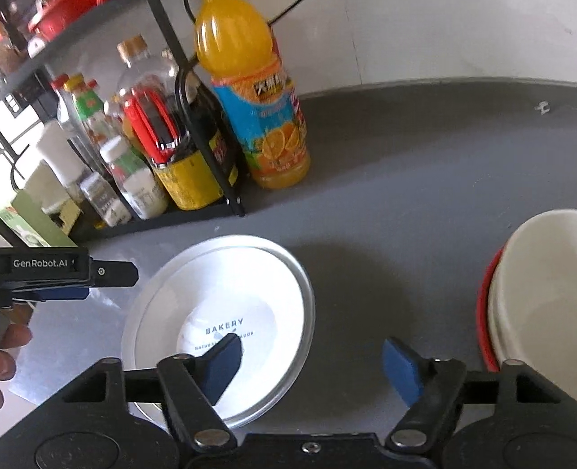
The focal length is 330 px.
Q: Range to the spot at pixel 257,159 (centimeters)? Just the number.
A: 41.2
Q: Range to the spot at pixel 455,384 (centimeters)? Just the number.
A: 7.0
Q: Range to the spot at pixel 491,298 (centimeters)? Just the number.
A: 18.0
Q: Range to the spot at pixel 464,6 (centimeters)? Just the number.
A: 35.4
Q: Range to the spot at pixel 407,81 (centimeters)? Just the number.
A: 47.1
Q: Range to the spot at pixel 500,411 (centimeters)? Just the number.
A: 5.5
